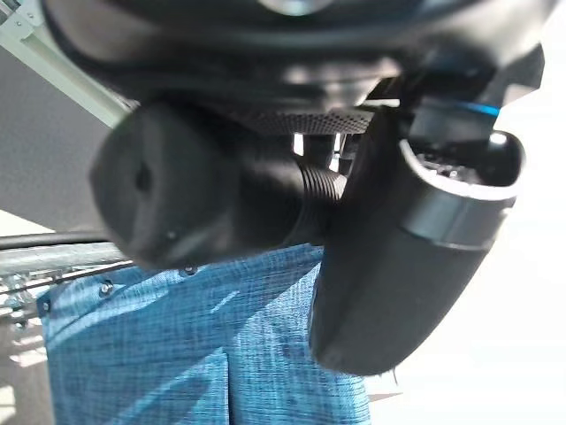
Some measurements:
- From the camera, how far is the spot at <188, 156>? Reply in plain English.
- It's roughly 4.8 centimetres from the lens.
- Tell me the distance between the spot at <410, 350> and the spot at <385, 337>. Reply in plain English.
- That's roughly 1.1 centimetres.
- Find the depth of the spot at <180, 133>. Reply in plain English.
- I'd say 4.9 centimetres.
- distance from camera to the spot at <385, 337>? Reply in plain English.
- Around 6.9 centimetres.
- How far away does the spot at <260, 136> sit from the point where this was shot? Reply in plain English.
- It's 6.3 centimetres away.
